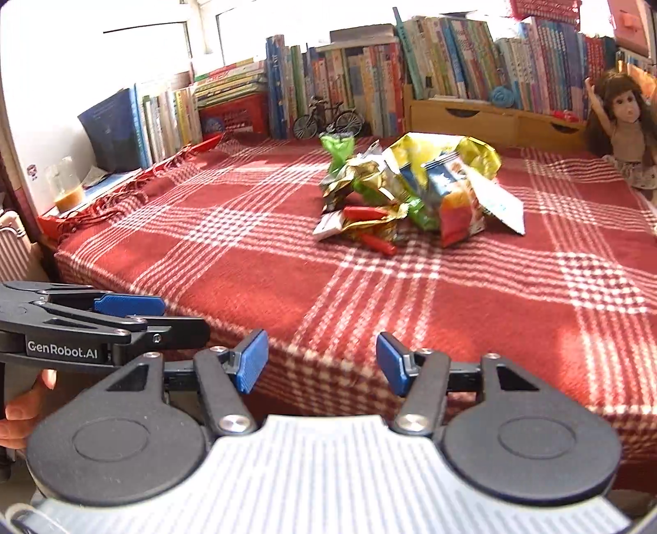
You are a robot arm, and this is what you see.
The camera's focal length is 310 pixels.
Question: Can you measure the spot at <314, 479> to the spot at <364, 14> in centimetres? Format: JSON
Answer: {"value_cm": 96.9}

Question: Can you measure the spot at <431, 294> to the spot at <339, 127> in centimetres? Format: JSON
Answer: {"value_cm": 62.7}

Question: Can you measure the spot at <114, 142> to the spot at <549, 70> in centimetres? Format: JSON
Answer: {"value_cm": 104.5}

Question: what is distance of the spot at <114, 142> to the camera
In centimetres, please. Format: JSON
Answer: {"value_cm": 59.1}

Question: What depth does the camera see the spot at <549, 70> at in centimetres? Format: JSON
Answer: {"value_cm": 43.9}

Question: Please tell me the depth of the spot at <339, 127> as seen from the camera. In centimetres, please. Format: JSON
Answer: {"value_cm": 72.6}

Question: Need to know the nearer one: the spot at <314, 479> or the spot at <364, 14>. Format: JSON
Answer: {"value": "spot at <314, 479>"}

